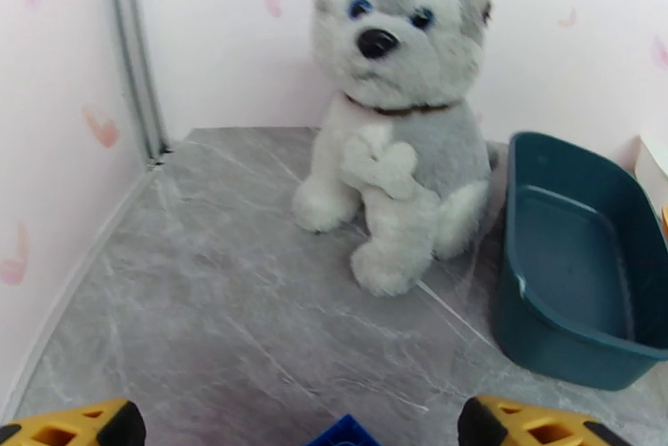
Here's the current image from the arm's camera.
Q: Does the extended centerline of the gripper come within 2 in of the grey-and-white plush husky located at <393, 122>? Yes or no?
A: no
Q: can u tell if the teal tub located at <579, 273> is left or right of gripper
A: right
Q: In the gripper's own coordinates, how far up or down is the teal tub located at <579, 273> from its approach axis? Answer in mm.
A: 55 down
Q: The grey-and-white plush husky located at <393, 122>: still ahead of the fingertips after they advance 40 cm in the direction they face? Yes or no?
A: no
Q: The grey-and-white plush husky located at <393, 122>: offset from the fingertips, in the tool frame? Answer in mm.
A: 51 right, then 51 up, then 155 forward
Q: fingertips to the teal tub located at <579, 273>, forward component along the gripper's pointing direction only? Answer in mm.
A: 148
